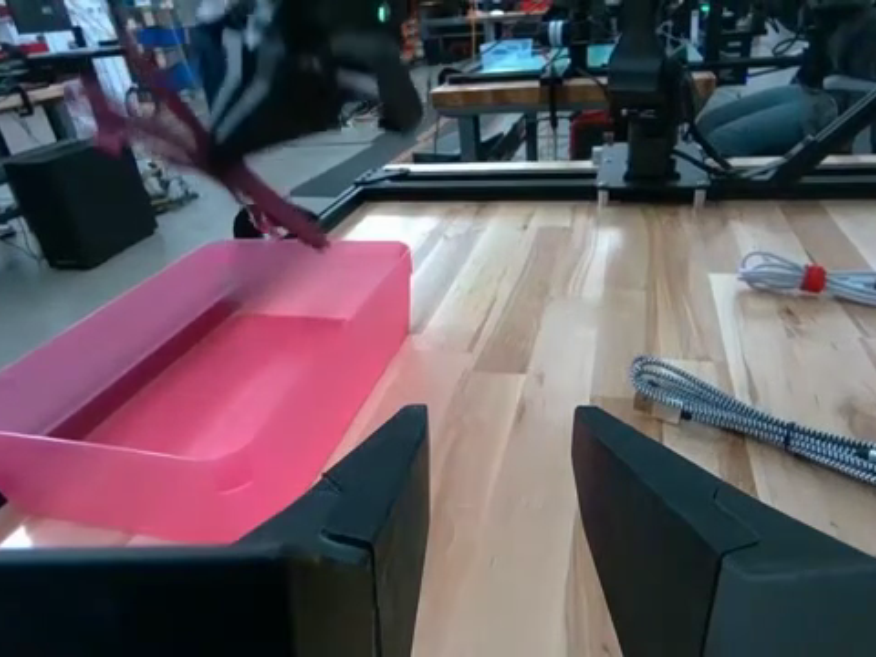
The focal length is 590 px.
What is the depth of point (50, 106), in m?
3.35
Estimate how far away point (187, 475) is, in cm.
26.0
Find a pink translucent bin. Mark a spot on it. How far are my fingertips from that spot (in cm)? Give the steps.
Where the fingertips would meet: at (517, 437), depth ≈ 11.0 cm
Pink translucent bin: at (156, 429), depth ≈ 37.6 cm
Forward = object depth − fingertip depth = 37.6 − 11.0 = 26.6 cm
Right of the fingertips ≈ -20.6 cm
Down from the fingertips ≈ 4.2 cm
Straight-line distance = √(forward² + right² + down²) = √(26.6² + (-20.6)² + 4.2²) = 33.9 cm
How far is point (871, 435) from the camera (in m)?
0.31
